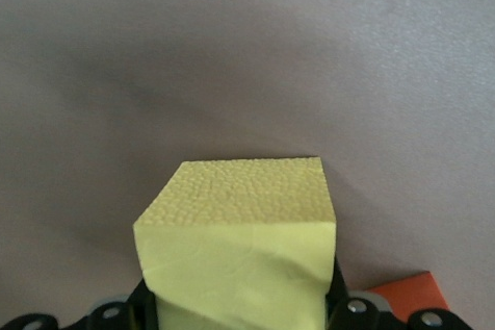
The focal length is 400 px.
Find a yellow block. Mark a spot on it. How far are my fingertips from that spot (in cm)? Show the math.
Where the fingertips would meet: at (247, 268), depth ~ 16.4 cm
Yellow block: at (235, 239), depth ~ 11.9 cm
Ahead = object depth - fingertip depth = 11.9 - 16.4 = -4.5 cm
Right of the fingertips ~ 0.0 cm
Down from the fingertips ~ -2.5 cm
Distance = sqrt(ahead**2 + right**2 + down**2) = sqrt((-4.5)**2 + 0.0**2 + (-2.5)**2) = 5.1 cm
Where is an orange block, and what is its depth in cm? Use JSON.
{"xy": [413, 294], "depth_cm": 17.2}
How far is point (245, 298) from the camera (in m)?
0.12
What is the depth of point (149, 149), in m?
0.18
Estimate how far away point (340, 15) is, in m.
0.16
